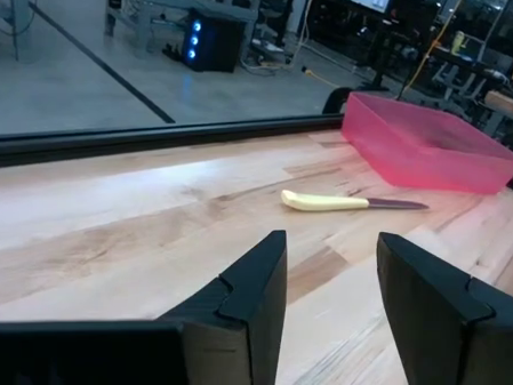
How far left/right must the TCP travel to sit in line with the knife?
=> Left by 0.009 m.
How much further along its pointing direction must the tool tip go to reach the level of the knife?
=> Around 0.250 m.
